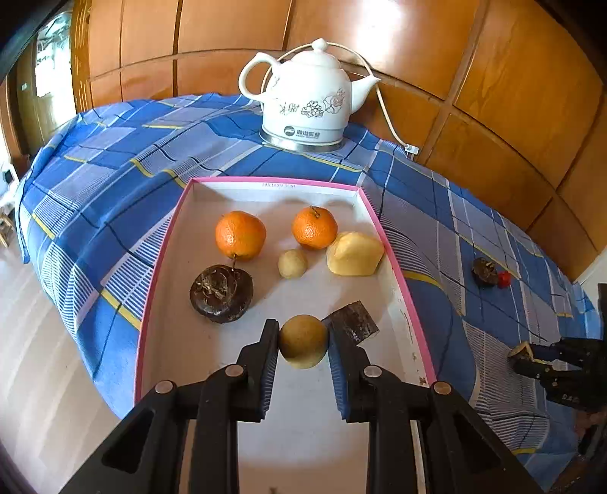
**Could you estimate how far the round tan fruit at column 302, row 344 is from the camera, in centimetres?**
The camera is 10.6 cm from the round tan fruit at column 302, row 344.

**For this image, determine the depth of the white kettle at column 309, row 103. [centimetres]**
The camera is 28.6 cm from the white kettle at column 309, row 103.

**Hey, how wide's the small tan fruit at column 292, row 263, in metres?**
Around 0.024 m across.

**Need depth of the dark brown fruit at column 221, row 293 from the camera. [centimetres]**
I'd say 14.8 cm.

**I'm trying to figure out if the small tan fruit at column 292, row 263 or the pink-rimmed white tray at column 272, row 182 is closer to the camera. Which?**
The nearer one is the small tan fruit.

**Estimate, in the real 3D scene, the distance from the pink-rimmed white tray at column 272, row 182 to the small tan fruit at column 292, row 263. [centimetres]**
It comes to 10.4 cm.

